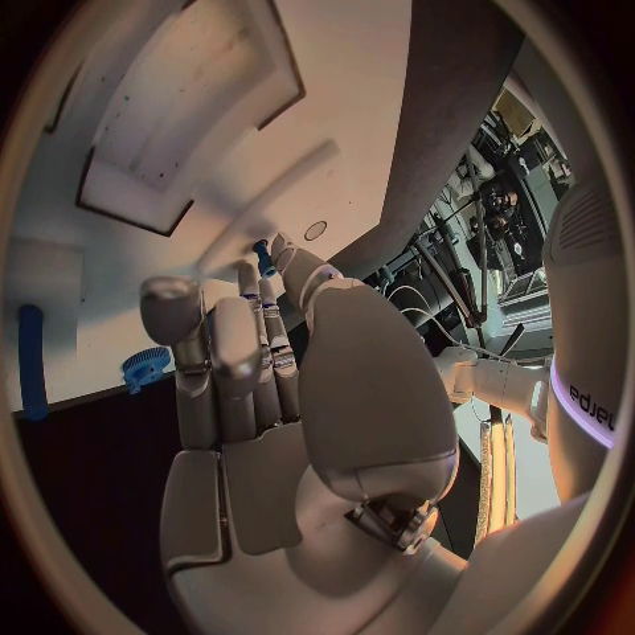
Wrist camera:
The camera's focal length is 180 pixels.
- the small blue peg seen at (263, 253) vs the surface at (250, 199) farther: The small blue peg seen at (263, 253).
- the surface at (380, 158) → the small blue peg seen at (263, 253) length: 4 inches.
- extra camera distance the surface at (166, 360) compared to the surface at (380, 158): 2 inches.
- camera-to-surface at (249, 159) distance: 3 inches.
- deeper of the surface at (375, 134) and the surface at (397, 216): The surface at (397, 216).
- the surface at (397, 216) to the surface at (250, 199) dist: 10 inches.
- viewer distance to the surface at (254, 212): 4 inches.
